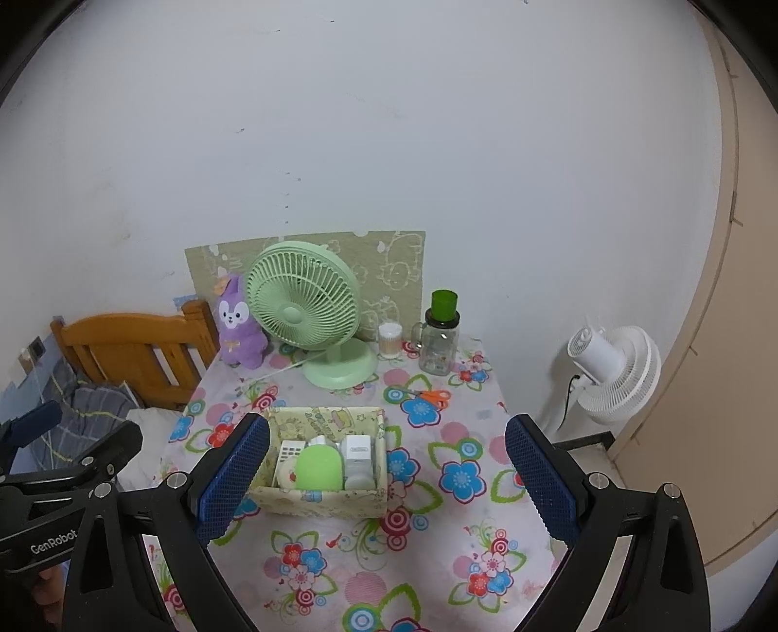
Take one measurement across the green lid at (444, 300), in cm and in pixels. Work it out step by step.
Physical size ≈ 6.5 cm
Endpoints: (443, 322), (445, 289)
Apparent size = √((445 − 443)² + (322 − 289)²) = 33 px
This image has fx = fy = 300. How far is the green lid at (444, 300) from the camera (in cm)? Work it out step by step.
Depth = focal length × physical size ÷ apparent size = 300 × 6.5 ÷ 33 = 59.1 cm
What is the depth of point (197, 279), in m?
0.664
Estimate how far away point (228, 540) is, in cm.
33.8
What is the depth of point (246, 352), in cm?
65.7
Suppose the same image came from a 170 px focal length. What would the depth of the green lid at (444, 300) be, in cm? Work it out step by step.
Depth = focal length × physical size ÷ apparent size = 170 × 6.5 ÷ 33 = 33.5 cm
